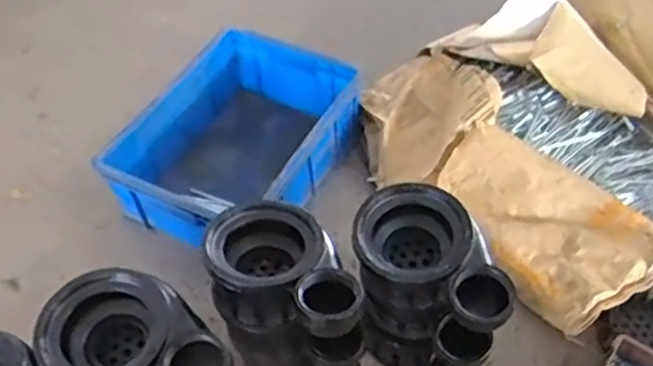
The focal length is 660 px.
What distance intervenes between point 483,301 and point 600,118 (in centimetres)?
58.1

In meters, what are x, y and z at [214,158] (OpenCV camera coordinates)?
(-0.199, -0.041, 1.213)

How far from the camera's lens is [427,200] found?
810 mm

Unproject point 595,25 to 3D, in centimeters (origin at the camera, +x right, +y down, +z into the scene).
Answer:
(49.6, -28.8, 121.2)

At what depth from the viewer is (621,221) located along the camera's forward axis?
1014mm

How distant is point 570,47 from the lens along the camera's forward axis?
1.189 metres

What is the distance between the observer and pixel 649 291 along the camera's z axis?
0.977 metres

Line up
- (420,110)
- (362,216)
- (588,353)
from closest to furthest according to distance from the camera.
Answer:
(362,216) < (588,353) < (420,110)

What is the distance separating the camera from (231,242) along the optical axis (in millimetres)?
813

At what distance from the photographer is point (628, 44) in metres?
1.165

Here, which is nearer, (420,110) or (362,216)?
(362,216)

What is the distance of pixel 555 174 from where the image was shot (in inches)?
41.22

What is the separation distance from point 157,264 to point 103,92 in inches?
16.12

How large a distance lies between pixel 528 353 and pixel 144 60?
0.919 m

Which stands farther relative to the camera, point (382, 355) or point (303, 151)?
point (303, 151)

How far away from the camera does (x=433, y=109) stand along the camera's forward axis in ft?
3.863

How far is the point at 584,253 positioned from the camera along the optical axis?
38.85 inches

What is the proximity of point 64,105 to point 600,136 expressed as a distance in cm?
100.6

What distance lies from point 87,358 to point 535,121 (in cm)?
82.6

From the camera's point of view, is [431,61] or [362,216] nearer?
[362,216]

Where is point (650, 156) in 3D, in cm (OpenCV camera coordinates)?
(57.7, -4.7, 114.6)

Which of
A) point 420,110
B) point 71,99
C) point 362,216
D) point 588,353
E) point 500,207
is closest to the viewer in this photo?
point 362,216

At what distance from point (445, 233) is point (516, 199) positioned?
11.45 inches
